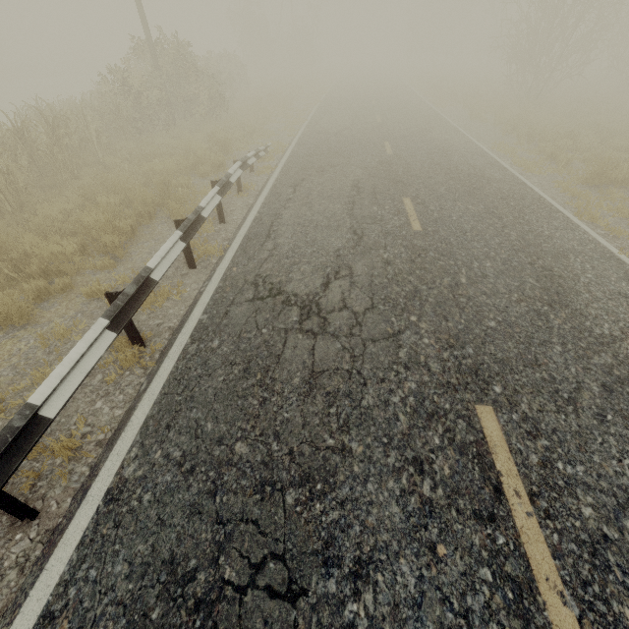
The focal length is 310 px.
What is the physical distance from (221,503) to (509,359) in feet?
11.4

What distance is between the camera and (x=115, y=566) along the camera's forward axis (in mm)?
2383

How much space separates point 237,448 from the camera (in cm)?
303

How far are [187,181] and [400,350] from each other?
817cm

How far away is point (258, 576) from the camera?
2287mm

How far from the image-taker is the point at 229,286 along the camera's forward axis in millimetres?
5152

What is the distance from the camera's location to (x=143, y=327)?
4.68 meters

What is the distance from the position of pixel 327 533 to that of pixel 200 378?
2133 mm

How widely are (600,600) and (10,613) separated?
4128 mm

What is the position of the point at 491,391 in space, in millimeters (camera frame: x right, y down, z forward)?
(1929, 839, 3420)

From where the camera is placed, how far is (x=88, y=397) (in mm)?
3760

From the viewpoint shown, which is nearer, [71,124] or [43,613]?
[43,613]

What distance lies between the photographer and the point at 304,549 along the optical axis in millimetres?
2393

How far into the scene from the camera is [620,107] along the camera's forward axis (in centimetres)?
1855

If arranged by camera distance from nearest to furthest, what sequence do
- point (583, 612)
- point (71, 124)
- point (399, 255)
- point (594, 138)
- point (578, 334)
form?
1. point (583, 612)
2. point (578, 334)
3. point (399, 255)
4. point (71, 124)
5. point (594, 138)

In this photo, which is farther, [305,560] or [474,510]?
[474,510]

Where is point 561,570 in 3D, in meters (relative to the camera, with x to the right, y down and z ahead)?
(1.77, 1.84, 2.26)

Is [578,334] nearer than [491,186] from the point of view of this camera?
Yes

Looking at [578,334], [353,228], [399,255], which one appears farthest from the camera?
[353,228]

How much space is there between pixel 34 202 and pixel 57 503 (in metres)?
8.55

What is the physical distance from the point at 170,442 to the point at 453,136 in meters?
15.1

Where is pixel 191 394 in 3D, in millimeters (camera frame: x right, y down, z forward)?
(-1393, 904, 3551)
